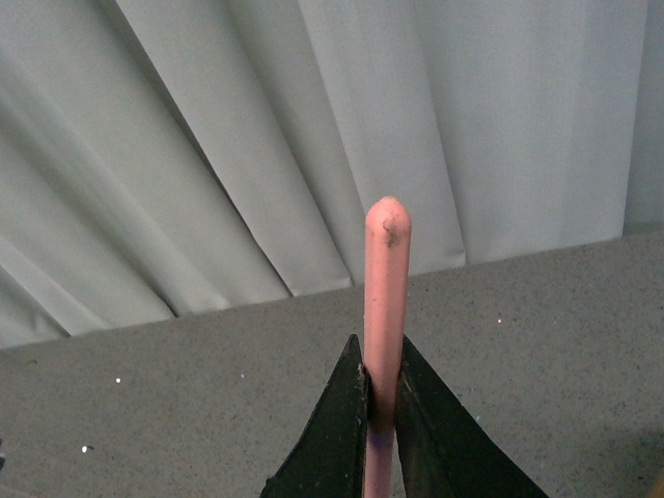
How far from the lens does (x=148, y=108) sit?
36.9 cm

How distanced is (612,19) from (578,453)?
327 millimetres

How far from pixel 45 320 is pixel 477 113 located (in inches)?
26.49

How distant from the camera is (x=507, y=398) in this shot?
364 mm

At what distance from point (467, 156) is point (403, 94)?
0.359 feet

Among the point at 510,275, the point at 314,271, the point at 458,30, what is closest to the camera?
the point at 458,30

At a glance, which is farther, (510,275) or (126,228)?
(126,228)

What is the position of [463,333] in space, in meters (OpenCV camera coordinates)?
(0.135, 0.082, 0.424)

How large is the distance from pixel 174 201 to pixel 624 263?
470 millimetres

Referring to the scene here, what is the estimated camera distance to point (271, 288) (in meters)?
0.534

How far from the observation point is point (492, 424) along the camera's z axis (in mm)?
353

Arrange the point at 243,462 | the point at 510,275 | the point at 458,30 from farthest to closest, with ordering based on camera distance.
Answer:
the point at 510,275
the point at 243,462
the point at 458,30

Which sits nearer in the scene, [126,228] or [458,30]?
[458,30]

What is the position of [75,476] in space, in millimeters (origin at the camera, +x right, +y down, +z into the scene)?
(-288, 249, 457)

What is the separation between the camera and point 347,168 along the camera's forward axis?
40.9cm

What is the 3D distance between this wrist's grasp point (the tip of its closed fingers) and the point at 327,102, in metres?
0.295

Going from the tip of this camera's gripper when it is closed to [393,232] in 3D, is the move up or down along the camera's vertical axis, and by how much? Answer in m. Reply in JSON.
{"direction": "up", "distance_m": 0.026}

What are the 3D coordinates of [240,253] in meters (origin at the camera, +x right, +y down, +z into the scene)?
(-0.108, 0.000, 0.486)

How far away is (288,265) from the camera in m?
0.492

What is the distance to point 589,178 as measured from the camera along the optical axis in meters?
0.397

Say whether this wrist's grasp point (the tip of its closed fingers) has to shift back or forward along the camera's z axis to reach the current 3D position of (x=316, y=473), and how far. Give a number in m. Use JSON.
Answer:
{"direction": "back", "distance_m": 0.041}

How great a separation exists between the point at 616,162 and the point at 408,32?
24.1cm

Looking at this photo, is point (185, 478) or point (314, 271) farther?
point (314, 271)

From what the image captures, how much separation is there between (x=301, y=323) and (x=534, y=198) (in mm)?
296

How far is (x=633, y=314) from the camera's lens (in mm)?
379

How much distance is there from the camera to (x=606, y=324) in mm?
381

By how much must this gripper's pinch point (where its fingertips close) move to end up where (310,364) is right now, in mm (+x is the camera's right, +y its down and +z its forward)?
(-32, 101, 360)
